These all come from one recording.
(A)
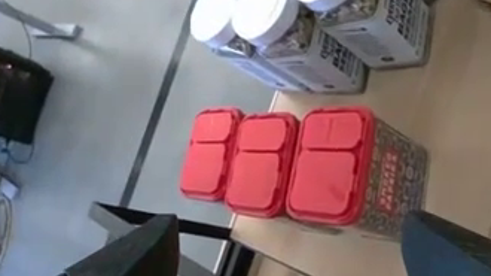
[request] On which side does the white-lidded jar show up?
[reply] right
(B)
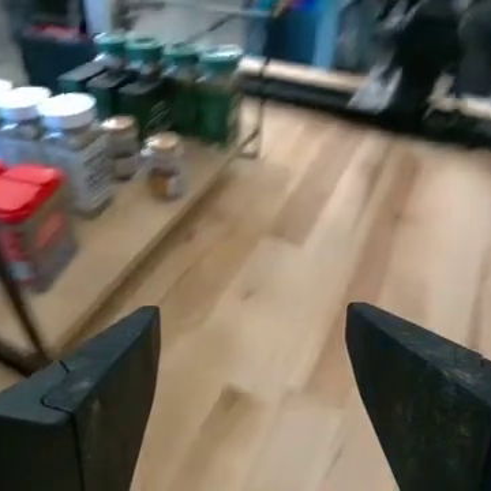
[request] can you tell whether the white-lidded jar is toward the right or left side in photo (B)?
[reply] left
